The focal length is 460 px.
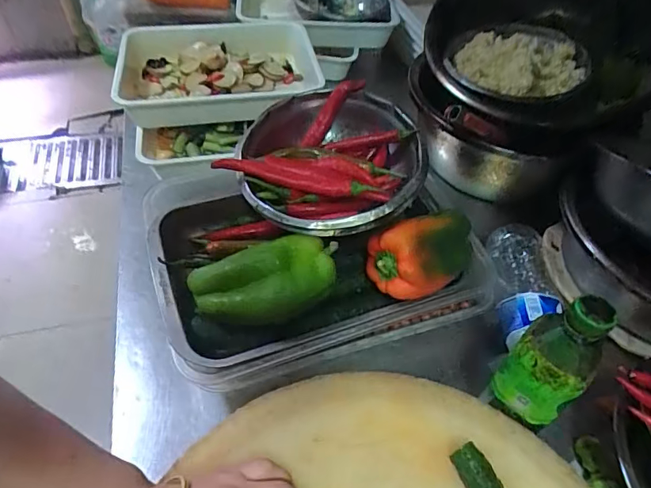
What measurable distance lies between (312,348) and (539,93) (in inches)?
17.87

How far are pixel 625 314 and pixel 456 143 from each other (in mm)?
303

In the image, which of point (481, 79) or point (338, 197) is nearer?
point (338, 197)

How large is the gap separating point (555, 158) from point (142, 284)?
22.20 inches

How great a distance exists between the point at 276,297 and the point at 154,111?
38.2 cm

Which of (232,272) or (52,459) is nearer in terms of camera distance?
(52,459)

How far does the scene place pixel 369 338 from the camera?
48.2cm

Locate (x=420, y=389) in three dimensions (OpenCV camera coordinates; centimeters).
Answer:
(8.9, 13.7, 43.4)

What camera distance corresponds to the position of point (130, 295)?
0.568 metres

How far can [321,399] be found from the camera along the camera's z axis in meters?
0.421

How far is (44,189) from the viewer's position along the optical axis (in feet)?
5.777

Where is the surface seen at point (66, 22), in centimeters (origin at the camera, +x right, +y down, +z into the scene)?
(-123.7, -105.5, 219.3)

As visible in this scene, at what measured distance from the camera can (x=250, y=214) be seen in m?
0.545

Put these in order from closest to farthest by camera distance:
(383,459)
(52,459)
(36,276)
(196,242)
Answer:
(52,459)
(383,459)
(196,242)
(36,276)

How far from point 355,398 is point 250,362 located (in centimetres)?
10.2

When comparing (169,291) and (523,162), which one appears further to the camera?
(523,162)

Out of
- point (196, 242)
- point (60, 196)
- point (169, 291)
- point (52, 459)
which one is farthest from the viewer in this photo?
point (60, 196)

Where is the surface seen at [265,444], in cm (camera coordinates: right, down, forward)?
(-5.1, 17.1, 39.4)

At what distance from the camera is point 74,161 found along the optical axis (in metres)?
1.921

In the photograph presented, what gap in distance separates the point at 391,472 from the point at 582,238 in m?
0.342

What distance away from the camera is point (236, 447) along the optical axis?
1.278 feet

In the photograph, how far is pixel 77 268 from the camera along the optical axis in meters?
1.575

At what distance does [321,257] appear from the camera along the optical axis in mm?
445
